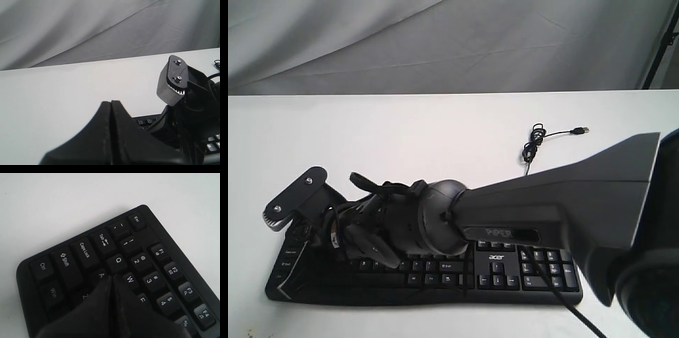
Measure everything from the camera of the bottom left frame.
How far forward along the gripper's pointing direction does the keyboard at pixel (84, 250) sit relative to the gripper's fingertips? 3.8 cm
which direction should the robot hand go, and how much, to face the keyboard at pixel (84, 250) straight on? left: 2.3 cm, then up: 2.0 cm
